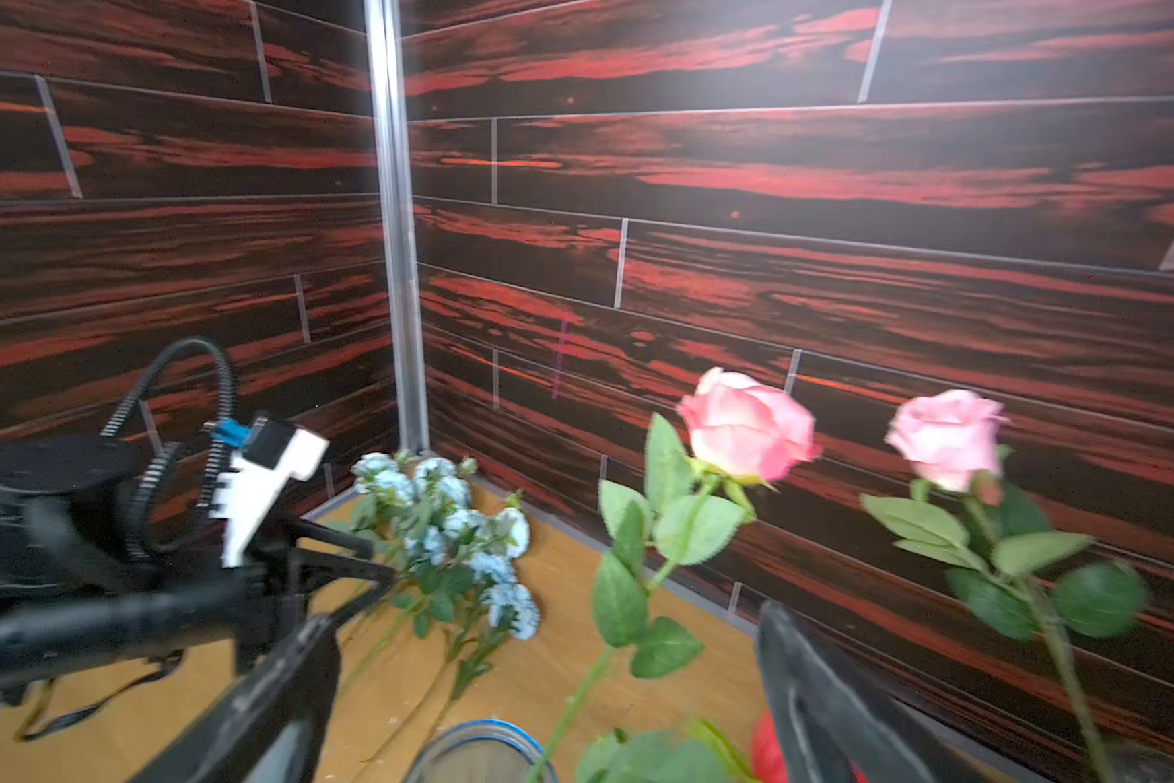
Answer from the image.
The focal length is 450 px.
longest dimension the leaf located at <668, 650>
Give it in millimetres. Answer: 37 millimetres
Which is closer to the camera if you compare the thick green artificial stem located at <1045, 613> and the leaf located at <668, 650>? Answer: The leaf
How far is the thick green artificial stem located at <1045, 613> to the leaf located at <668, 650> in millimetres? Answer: 258 millimetres
